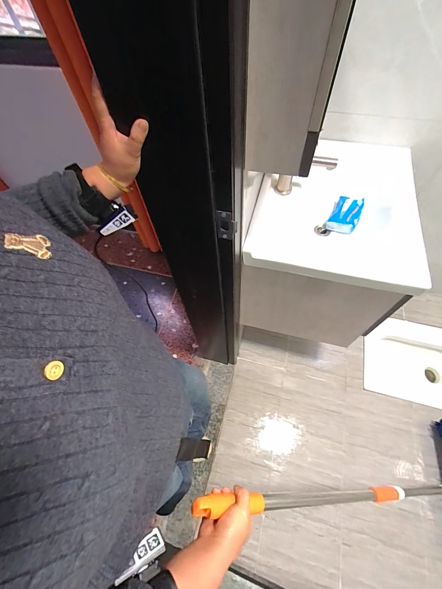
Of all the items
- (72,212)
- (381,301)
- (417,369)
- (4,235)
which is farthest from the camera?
(417,369)

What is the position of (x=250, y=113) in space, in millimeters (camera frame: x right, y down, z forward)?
(46, -289, 417)

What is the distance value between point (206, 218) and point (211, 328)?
37.3 cm

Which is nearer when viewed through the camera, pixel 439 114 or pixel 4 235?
pixel 4 235

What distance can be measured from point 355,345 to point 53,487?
1.37 m

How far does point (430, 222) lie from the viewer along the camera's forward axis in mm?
1169

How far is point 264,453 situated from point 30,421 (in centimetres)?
114.9

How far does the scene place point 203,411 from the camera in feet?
2.58

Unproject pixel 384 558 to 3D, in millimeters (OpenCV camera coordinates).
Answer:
(577, 932, 925)

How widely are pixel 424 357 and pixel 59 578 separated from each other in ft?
5.41

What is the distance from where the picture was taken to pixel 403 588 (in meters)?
0.88

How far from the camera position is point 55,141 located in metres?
1.15

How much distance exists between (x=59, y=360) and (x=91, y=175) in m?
0.33

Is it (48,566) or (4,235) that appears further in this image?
(4,235)

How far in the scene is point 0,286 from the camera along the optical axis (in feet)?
0.58

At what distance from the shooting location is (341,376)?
123.5 centimetres

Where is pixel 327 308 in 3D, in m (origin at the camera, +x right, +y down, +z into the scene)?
(0.346, 0.046, 0.852)

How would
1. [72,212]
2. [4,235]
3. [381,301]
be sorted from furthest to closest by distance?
[381,301] > [72,212] > [4,235]

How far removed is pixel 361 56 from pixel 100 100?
2.587ft

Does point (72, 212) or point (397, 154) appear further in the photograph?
point (397, 154)

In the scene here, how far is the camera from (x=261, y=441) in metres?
1.12

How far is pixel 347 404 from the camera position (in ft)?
3.87

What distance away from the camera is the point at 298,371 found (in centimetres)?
125.5
